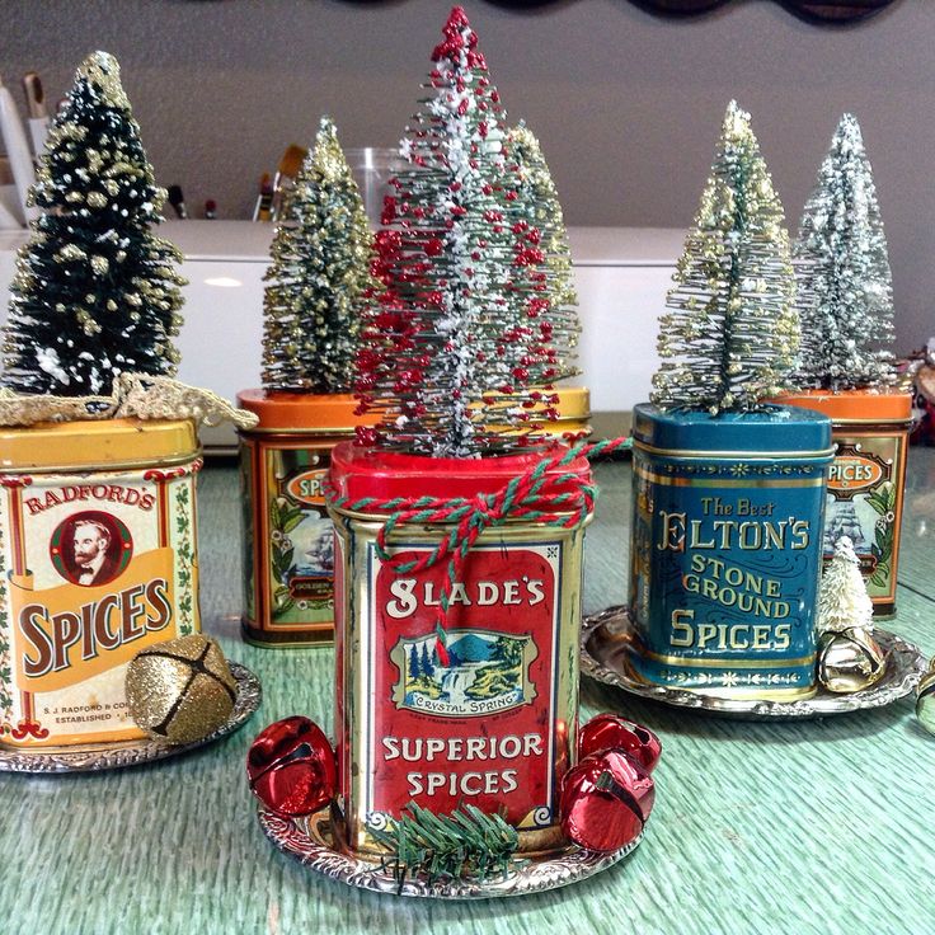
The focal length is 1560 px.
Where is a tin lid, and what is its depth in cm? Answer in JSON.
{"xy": [435, 473], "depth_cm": 36.4}
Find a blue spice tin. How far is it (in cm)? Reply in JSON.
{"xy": [727, 549], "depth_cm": 46.2}
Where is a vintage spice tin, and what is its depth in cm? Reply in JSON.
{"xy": [456, 670], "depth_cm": 36.8}
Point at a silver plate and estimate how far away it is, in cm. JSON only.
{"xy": [380, 881], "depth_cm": 35.8}
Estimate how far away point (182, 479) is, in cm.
43.4
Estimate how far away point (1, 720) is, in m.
0.425
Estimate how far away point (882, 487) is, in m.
0.558
